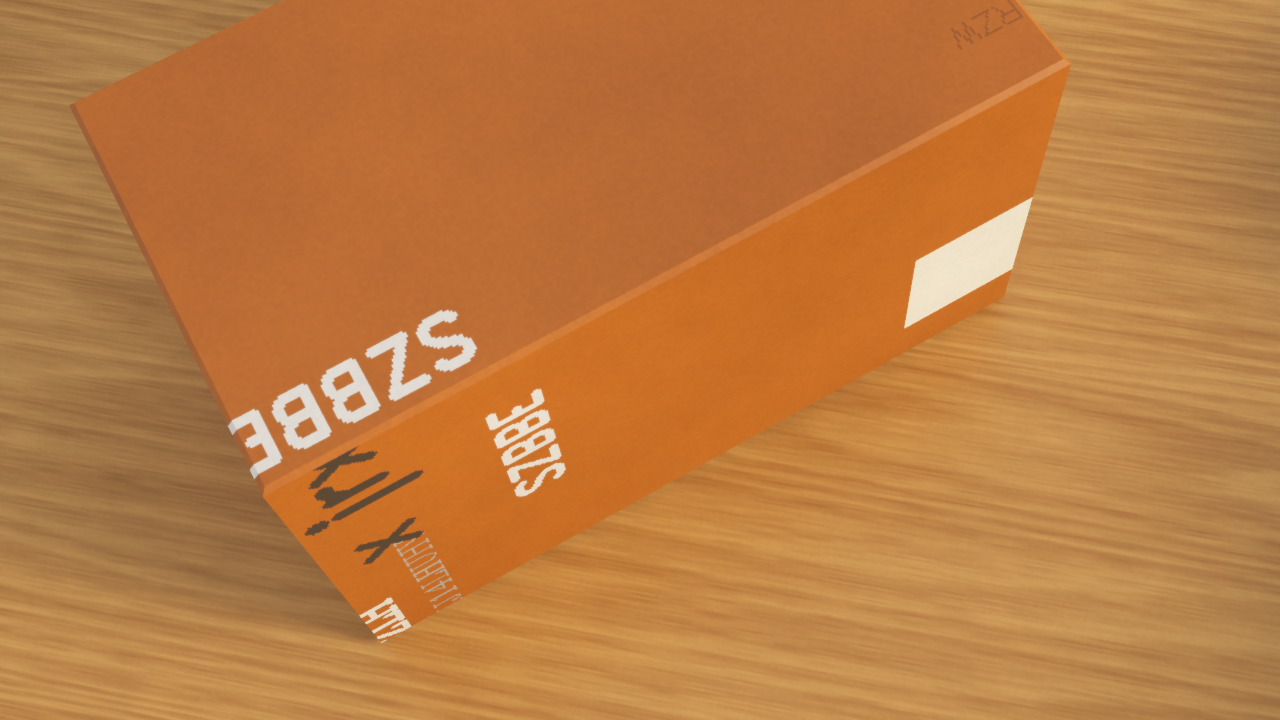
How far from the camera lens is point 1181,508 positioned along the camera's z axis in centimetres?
27.3

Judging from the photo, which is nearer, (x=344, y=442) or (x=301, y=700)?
(x=344, y=442)

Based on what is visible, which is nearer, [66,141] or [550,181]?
[550,181]

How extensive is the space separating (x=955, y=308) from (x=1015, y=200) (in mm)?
31

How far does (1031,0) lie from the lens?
12.40 inches

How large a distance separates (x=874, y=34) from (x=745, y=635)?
0.321ft

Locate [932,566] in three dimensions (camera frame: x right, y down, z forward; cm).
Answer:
(4.7, 3.3, 27.2)

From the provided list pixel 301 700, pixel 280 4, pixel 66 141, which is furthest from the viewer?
pixel 66 141

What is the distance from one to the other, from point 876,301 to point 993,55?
0.157 ft

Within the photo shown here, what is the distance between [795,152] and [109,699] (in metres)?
0.142

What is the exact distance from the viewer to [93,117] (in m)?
0.232

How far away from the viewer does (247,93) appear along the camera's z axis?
232 millimetres

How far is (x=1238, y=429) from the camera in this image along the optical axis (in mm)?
278

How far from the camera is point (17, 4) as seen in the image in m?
0.331

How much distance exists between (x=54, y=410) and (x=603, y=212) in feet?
0.409

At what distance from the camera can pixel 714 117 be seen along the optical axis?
22.5 centimetres

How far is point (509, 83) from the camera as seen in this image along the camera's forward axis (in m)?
0.230

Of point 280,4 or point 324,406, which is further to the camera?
point 280,4

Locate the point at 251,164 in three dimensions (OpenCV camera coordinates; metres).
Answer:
(-0.052, -0.026, 0.227)

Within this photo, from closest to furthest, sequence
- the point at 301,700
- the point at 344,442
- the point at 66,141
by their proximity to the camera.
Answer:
the point at 344,442
the point at 301,700
the point at 66,141

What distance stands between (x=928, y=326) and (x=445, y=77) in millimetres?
96

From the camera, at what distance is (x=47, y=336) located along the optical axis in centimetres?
30.0

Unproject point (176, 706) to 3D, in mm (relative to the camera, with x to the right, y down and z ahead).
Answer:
(-74, 55, 271)
